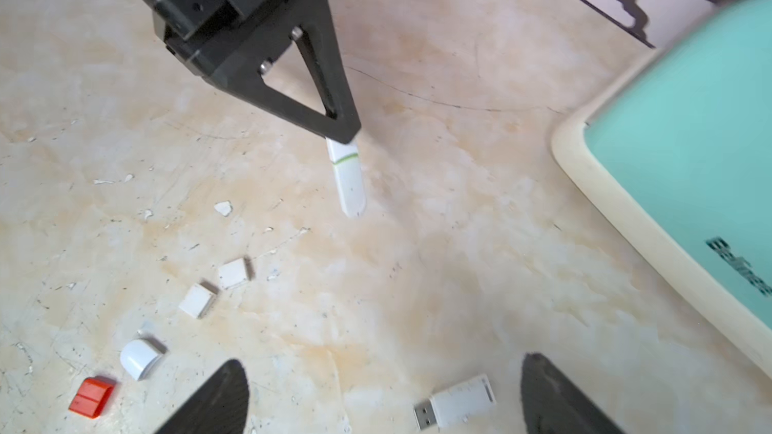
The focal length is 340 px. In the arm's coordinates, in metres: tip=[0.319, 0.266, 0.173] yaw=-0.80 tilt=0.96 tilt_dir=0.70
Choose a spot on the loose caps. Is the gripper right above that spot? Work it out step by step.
Loose caps: pixel (232, 273)
Spot straight below the gripper: (362, 380)
Offset right in the image ≈ -0.096 m
Offset up in the image ≈ 0.062 m
Image right, in the arm's axes = (cos(yaw), sin(yaw)) = (cos(-0.80), sin(-0.80)) = (0.697, -0.717)
Image up, in the arm's axes = (-sin(yaw), cos(yaw)) = (0.717, 0.697)
Move = offset right × image right + offset up × image up = -0.096 × (0.697, -0.717) + 0.062 × (0.717, 0.697) = (-0.022, 0.112) m
Goal = tip + move = (0.319, 0.266) + (-0.022, 0.112) = (0.297, 0.378) m
Length of the move = √((-0.022)² + 0.112²) = 0.114 m
Lined up (within 0.02 m)? 0.114 ≥ 0.02, so no
